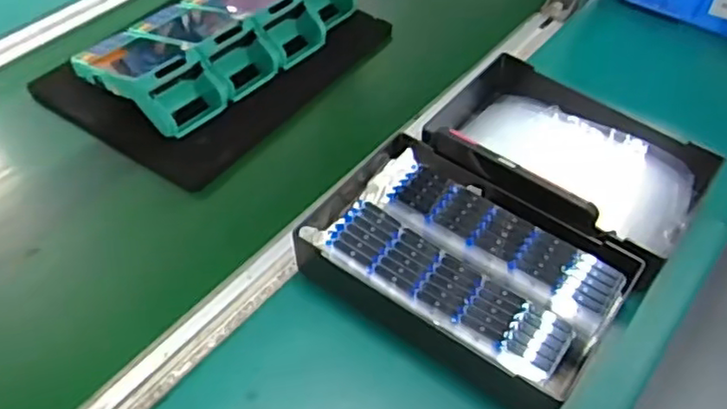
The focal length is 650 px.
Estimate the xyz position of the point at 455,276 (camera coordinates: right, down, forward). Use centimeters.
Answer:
(7.5, 5.9, 51.0)

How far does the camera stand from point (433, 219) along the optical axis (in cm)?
54.5

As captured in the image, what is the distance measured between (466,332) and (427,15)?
1091 mm

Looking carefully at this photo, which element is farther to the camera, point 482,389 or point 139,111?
point 139,111

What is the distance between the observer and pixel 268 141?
2.336 feet

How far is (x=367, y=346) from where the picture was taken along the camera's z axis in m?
0.54

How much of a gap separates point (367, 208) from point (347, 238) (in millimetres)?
35

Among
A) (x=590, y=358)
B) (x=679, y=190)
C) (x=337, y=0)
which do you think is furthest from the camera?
(x=337, y=0)

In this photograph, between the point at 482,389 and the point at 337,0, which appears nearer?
the point at 482,389

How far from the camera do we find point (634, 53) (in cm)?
90.7

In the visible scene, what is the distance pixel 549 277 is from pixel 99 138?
1.528 ft

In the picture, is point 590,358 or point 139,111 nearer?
point 590,358

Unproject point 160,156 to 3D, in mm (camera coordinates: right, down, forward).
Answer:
(-200, -45, 670)

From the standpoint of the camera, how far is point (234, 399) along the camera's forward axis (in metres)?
0.50

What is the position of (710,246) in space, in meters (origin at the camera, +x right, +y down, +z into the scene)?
(0.340, 0.042, 0.606)

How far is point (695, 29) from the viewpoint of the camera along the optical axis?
0.85 meters

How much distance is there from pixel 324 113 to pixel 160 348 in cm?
33.0

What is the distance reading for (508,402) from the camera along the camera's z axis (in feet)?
1.63

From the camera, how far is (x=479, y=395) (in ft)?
1.65

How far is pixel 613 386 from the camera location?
49.3cm

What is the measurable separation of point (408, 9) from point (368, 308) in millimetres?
1058

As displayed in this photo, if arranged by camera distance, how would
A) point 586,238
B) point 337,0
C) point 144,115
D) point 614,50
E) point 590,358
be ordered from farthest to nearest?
point 614,50 > point 337,0 > point 144,115 > point 586,238 > point 590,358

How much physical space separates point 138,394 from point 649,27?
2.592ft
